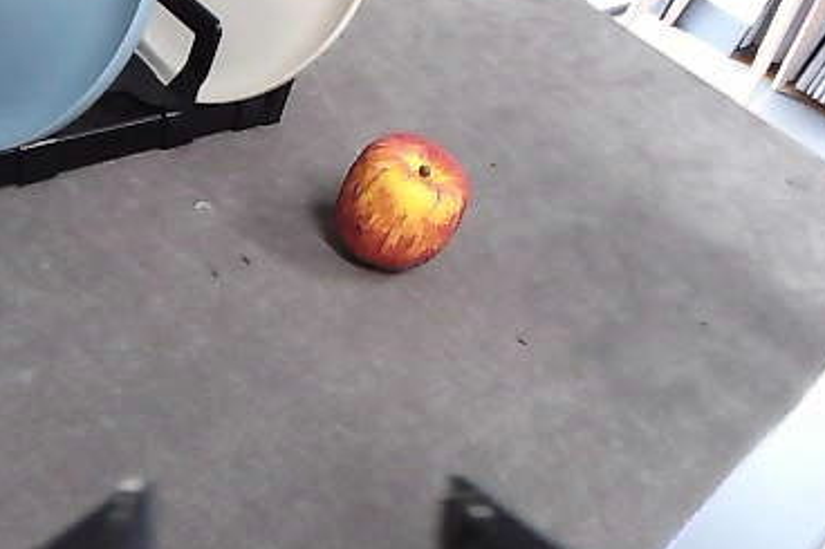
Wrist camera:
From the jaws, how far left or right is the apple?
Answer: 0.057 meters right.
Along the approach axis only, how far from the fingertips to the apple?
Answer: Roughly 0.425 meters.
